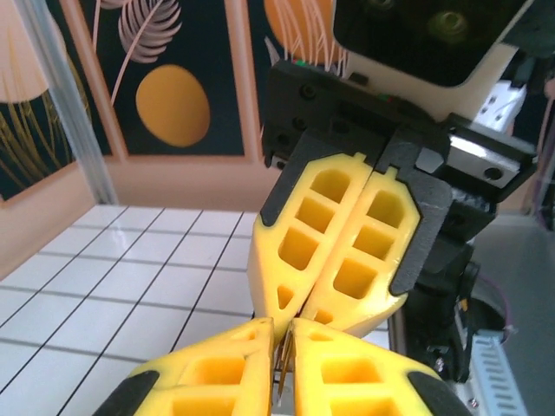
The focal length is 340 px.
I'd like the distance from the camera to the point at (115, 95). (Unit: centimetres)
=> Approximately 77.9 cm.
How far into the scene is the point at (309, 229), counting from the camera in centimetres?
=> Approximately 10.6 cm.
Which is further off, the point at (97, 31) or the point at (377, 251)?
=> The point at (97, 31).
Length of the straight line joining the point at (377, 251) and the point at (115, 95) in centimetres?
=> Approximately 82.6 cm.
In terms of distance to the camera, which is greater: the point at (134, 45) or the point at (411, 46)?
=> The point at (134, 45).
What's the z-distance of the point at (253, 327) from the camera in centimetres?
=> Approximately 8.4 cm.
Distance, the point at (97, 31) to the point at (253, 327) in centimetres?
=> Approximately 83.1 cm.
